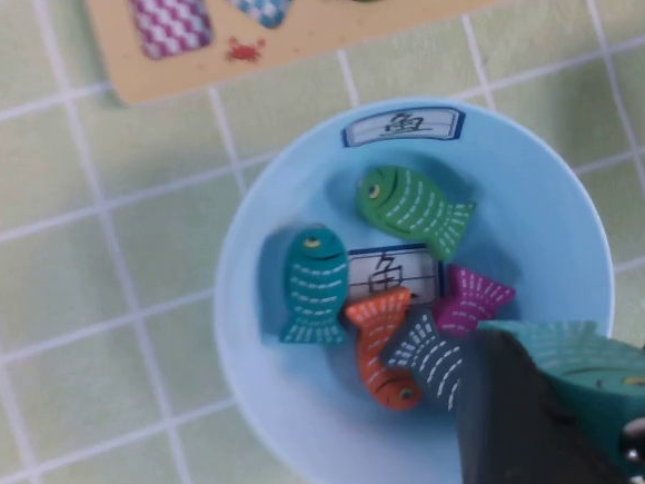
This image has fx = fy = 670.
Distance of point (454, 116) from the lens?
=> 0.195 m
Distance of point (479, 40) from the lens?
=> 0.240 m
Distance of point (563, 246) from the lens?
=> 0.208 m
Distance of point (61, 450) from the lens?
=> 0.221 m
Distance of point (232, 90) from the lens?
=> 0.230 m
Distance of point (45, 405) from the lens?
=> 0.221 m
